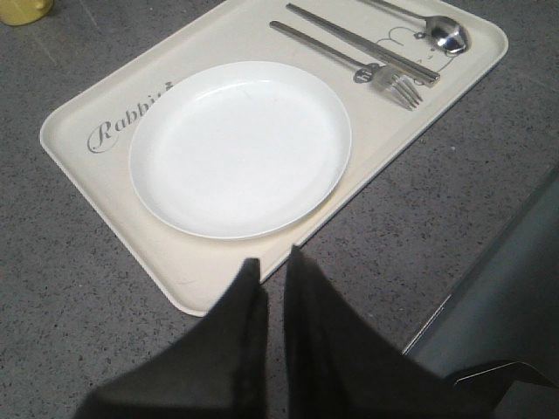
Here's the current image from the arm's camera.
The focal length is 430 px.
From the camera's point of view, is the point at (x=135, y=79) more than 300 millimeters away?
Yes.
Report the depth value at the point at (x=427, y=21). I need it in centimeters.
Maybe 42.1 centimeters.
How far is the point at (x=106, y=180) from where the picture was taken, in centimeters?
About 37.0 centimeters from the camera.
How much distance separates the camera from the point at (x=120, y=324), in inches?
Roughly 11.9 inches from the viewpoint.
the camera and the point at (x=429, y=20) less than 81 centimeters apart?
Yes.
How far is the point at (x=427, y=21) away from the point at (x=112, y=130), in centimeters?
Straight line: 32.0 centimeters.
